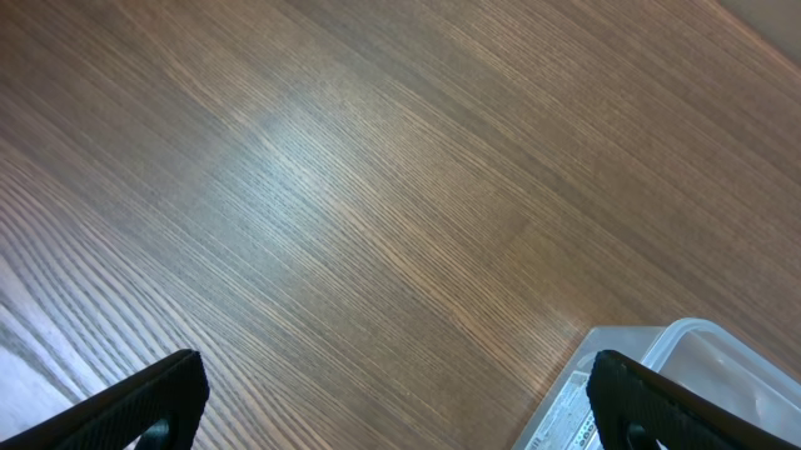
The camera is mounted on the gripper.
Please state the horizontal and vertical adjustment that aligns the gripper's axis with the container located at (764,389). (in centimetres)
It's 28.5 cm right and 18.3 cm down.
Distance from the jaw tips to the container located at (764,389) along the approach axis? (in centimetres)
15.8 cm.
